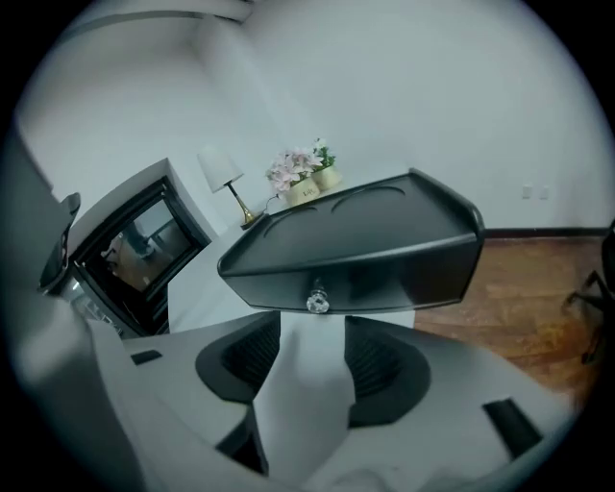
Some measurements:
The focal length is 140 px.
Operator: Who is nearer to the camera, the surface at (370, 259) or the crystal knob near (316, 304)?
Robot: surface at (370, 259)
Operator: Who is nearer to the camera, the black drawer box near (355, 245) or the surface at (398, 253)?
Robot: surface at (398, 253)
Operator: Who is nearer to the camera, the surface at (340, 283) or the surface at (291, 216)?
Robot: surface at (340, 283)
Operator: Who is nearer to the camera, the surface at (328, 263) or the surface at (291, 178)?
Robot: surface at (328, 263)
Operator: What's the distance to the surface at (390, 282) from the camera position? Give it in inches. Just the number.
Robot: 3.5
